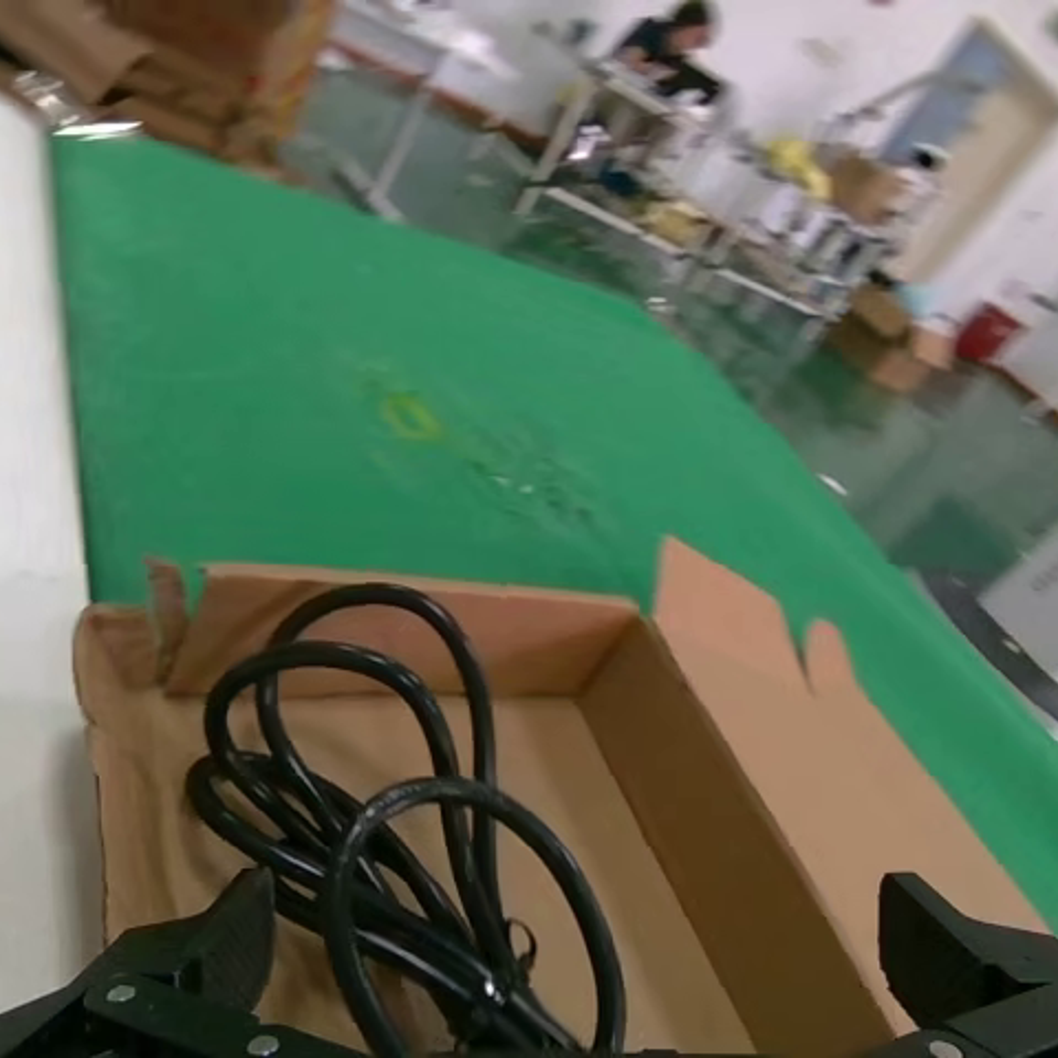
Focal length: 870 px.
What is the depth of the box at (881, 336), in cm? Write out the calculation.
True span ~ 61.6 cm
Edge pixels: (848, 311), (931, 373)
Span in the image = sqrt((931 - 848)**2 + (373 - 311)**2) = 104 px
Distance = focal length * true span / span in the image = 870 * 61.6 / 104 = 515.3 cm
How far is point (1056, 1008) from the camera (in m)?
0.10
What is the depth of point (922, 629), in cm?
61.2
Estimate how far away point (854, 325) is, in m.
5.23
